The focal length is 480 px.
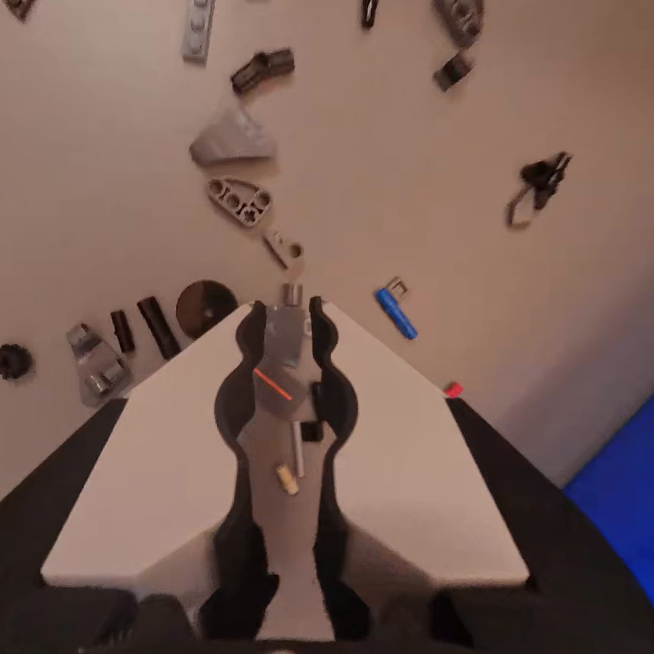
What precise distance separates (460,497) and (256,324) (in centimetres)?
7.2

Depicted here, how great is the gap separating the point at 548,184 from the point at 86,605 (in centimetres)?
20.8

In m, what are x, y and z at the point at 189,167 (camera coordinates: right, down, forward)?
(-0.053, -0.060, 0.181)

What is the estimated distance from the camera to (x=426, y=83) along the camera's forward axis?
0.20 meters

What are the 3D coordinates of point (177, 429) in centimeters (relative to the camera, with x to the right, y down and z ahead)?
(-2.8, 1.9, 8.3)

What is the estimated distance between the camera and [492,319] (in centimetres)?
20.9

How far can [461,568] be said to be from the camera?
6.5 cm

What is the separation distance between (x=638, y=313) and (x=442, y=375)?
0.09 metres

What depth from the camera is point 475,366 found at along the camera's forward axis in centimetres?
20.9

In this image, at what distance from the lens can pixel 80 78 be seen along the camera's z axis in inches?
6.75

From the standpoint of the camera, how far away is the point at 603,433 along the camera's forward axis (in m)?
0.22

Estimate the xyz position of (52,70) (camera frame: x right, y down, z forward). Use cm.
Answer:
(-10.0, -9.1, 16.9)

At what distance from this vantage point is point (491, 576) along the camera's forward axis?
0.210 ft

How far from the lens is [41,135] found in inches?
6.68

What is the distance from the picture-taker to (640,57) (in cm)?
21.4
